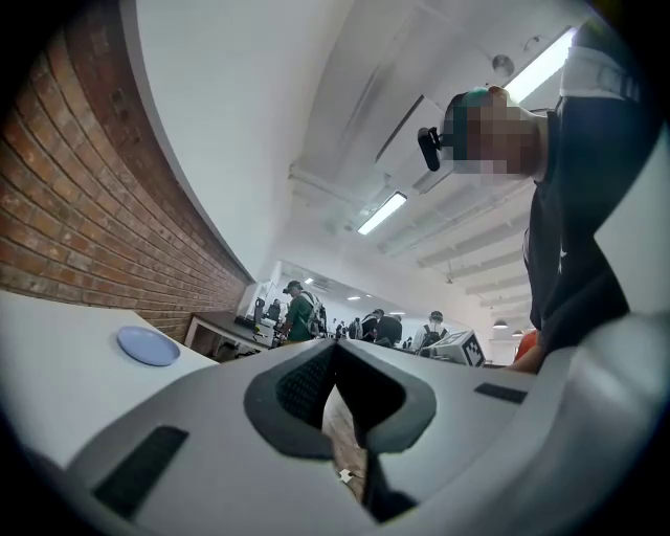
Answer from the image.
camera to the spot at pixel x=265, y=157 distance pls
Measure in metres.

1.089 m

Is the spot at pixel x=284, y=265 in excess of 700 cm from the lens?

no

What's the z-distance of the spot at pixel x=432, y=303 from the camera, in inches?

168.9 in

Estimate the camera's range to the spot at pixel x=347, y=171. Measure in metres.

2.155 m

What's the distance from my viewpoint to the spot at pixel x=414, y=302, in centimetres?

425.7 cm

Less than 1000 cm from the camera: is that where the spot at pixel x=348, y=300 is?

yes

